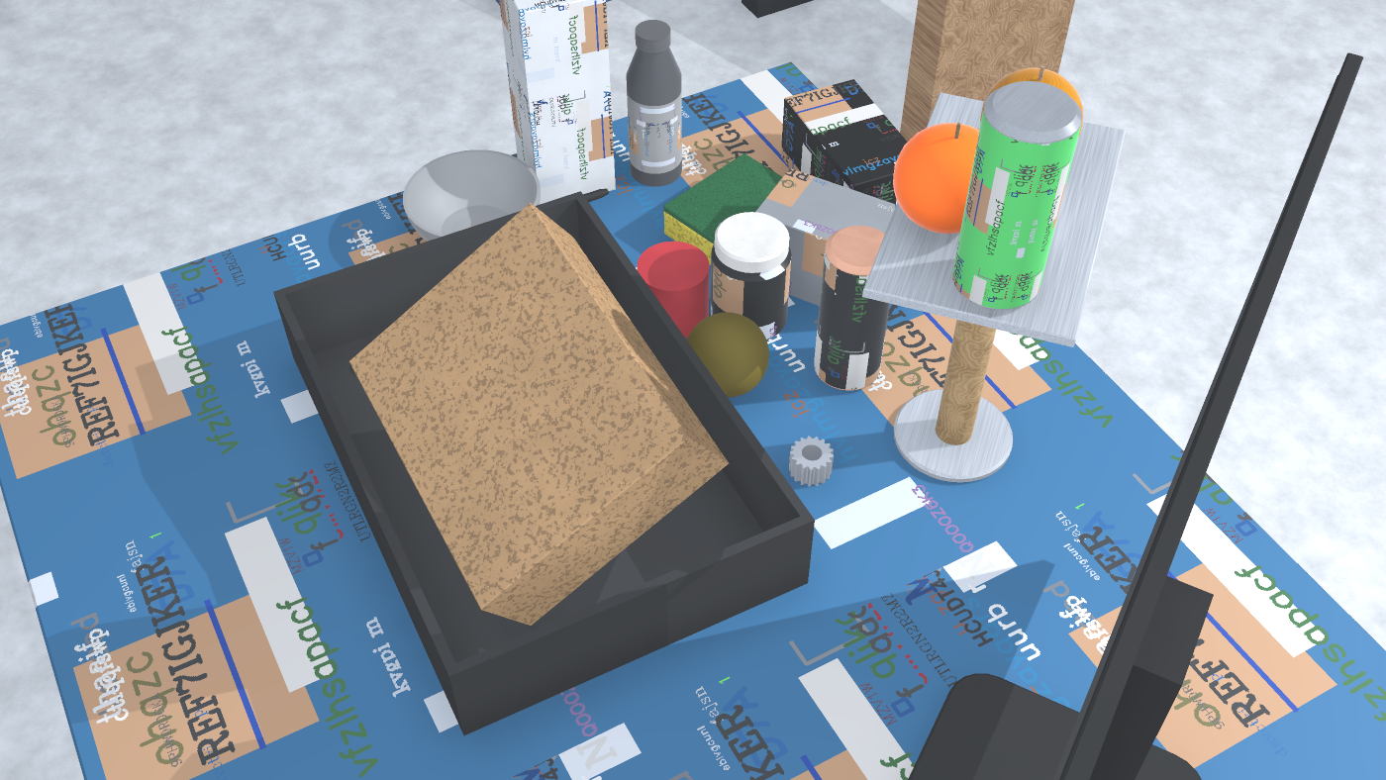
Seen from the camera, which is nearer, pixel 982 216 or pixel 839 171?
pixel 982 216

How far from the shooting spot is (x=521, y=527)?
0.90 metres

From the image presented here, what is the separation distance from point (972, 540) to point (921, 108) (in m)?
1.66

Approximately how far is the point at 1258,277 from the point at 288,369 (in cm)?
77.4

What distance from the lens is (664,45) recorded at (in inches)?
47.11

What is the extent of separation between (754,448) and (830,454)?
9.0 cm

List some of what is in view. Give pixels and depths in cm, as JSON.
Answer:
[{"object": "gear", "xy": [811, 461], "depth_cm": 105.4}, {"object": "can", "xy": [849, 313], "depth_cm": 106.0}]

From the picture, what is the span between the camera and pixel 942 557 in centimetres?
102.1

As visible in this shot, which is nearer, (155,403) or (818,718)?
(818,718)

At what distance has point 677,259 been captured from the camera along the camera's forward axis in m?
1.15

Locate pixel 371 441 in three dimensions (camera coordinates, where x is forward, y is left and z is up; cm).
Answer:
(108.9, 24.6, -4.0)

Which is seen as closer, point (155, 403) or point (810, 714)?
point (810, 714)

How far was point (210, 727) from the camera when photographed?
931 mm

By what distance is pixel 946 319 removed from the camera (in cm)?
118.2

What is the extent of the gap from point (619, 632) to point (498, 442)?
0.482 feet

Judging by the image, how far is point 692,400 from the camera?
107.7cm

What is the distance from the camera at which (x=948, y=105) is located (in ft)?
3.25

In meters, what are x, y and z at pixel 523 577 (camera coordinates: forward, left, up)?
(0.894, 0.107, -0.118)
